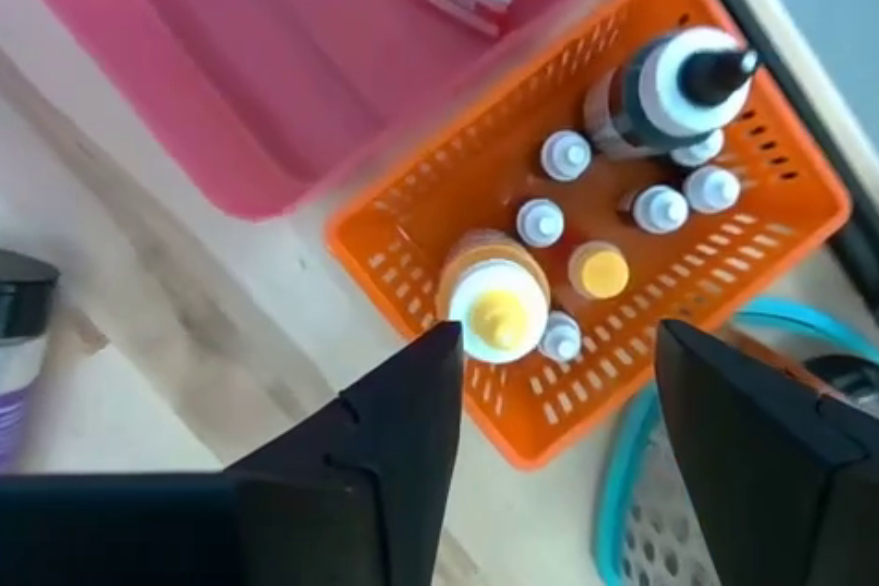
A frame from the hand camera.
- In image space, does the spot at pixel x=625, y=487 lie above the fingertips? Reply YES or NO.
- NO.
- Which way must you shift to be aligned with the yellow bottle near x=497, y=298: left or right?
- My answer: left.
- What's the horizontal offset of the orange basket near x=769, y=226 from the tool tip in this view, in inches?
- Something like 3.5 inches right.
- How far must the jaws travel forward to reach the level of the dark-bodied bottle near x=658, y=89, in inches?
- 2.9 inches along the approach axis.
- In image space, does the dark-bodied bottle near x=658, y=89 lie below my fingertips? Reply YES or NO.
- NO.
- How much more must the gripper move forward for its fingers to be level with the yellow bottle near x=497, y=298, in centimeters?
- Close to 4.9 centimeters.
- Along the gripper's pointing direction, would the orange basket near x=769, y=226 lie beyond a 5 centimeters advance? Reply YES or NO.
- YES
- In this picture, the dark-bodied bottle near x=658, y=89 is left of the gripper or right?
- The answer is right.
